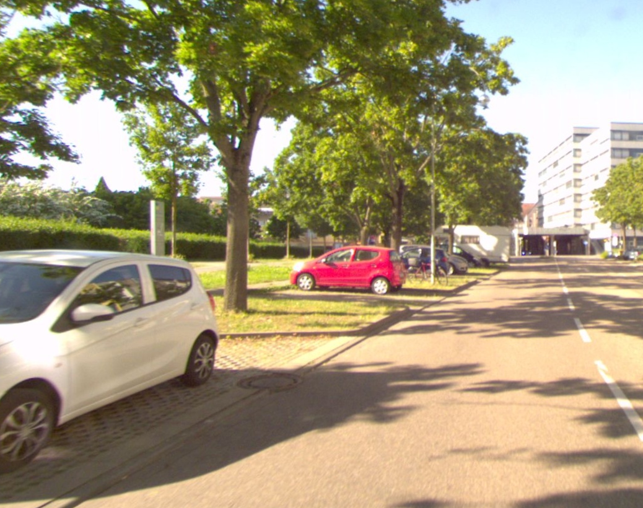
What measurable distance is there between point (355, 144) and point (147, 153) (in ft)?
32.9

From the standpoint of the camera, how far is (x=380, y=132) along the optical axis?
2052 cm

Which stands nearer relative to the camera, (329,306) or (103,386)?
(103,386)

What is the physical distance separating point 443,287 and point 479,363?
12.8 metres

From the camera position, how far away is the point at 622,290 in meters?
17.5

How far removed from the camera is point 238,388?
7.47 metres

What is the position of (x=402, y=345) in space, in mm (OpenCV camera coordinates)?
(1426, 1577, 9751)

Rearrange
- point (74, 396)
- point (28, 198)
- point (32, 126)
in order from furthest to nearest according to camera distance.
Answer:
point (28, 198)
point (32, 126)
point (74, 396)

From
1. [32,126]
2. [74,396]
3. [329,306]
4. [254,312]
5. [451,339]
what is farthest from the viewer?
[32,126]

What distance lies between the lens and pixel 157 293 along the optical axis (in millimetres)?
6511

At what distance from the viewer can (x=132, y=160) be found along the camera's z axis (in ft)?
87.5

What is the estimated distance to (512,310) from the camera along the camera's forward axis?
44.8 feet

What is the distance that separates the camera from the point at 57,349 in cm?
516

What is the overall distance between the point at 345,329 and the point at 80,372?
249 inches

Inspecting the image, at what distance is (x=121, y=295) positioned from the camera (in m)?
6.18

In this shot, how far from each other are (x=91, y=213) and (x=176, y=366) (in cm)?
6076

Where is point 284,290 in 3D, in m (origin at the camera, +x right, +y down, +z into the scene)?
(-0.86, 1.12, 18.79)

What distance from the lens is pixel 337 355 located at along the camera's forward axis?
361 inches

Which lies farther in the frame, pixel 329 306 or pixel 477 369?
pixel 329 306

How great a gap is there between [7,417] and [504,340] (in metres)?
7.00

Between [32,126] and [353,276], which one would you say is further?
[353,276]

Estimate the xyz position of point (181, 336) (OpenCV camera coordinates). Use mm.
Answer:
(-1303, 850, 6665)

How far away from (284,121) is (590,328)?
955cm
